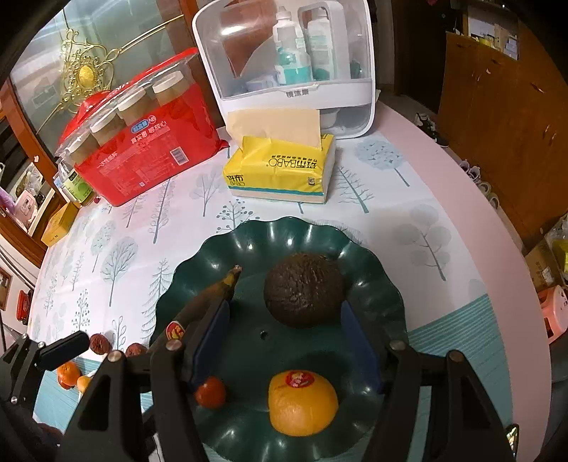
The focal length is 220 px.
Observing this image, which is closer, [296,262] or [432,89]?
[296,262]

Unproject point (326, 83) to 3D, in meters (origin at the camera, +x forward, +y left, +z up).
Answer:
(0.239, -0.058, 0.225)

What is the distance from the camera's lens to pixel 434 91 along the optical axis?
4.920ft

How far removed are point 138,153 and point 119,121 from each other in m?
0.075

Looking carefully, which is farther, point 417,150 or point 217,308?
point 417,150

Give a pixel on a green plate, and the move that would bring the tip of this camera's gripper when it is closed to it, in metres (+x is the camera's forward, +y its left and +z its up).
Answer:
[373,280], offset (0.050, -0.077, 0.004)

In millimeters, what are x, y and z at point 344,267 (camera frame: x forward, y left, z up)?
(196, -55, -22)

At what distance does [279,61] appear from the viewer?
0.247m

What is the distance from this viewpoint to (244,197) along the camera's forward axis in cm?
29.6

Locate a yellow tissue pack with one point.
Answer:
(280,170)

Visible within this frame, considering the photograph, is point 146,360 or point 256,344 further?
point 256,344

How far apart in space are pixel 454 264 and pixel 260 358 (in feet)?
0.743

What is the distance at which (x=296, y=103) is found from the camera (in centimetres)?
25.8

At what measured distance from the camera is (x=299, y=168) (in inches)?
9.15

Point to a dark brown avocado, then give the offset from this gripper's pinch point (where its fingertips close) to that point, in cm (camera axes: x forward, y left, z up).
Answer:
(304, 288), offset (2.1, -1.2, 0.6)

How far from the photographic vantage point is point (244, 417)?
14.3 cm

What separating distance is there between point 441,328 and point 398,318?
61 mm

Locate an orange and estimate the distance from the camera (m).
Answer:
[302, 403], 0.112 m

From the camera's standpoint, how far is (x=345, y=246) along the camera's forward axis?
0.199m

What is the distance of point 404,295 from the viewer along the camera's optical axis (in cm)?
18.5

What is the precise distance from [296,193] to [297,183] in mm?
16
